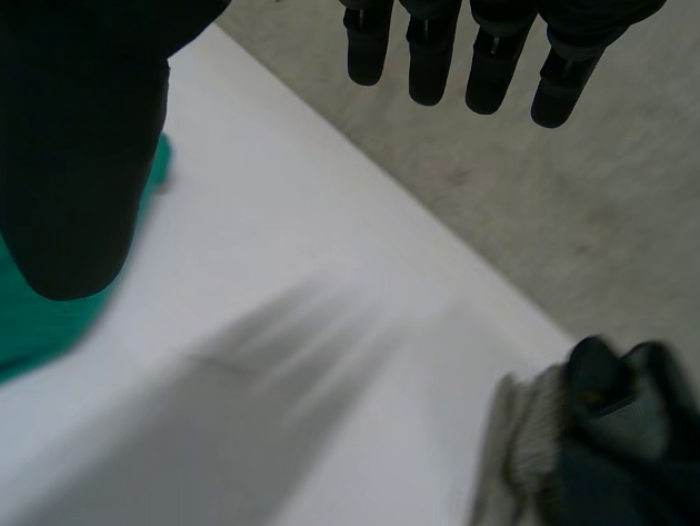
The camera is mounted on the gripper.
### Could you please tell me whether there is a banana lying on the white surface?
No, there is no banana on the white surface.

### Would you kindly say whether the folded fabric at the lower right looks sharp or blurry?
The folded fabric at the lower right looks blurry.

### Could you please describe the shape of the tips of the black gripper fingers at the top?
The tips of the black fingers are rounded.

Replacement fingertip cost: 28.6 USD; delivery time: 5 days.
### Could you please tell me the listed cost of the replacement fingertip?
28.6 USD

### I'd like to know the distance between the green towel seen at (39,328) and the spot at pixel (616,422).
12.9 in.

